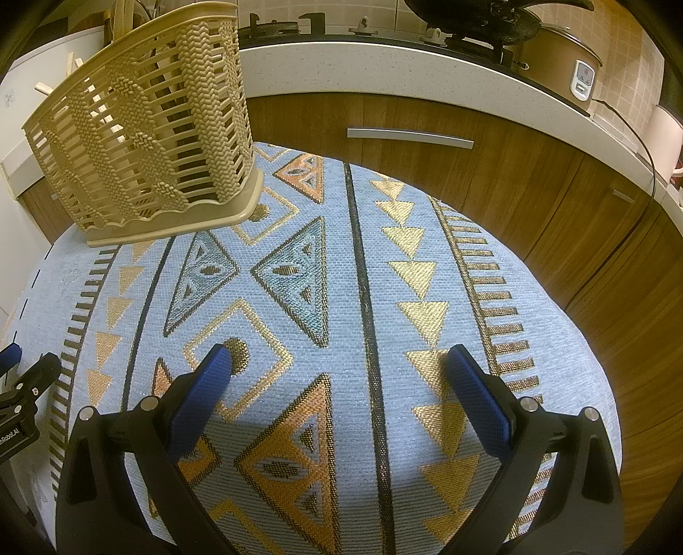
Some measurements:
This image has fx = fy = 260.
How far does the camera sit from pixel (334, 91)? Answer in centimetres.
24.2 centimetres

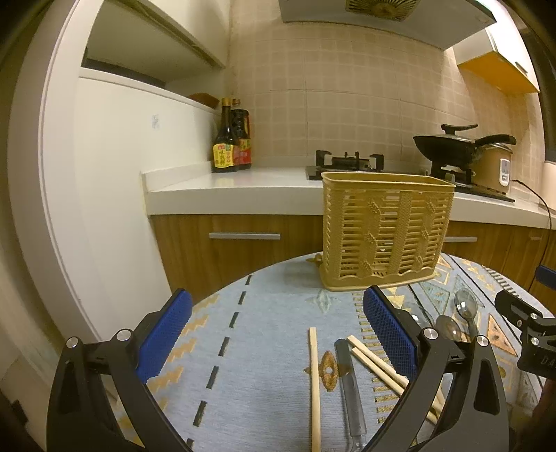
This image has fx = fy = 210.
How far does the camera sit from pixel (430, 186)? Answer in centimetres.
21.2 centimetres

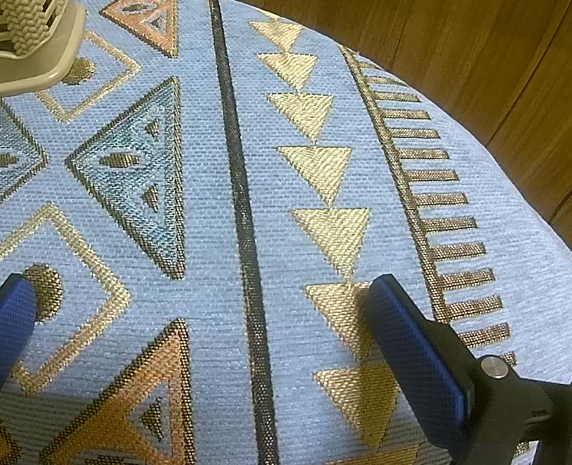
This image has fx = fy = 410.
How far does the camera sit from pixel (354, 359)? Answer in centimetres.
14.4 centimetres

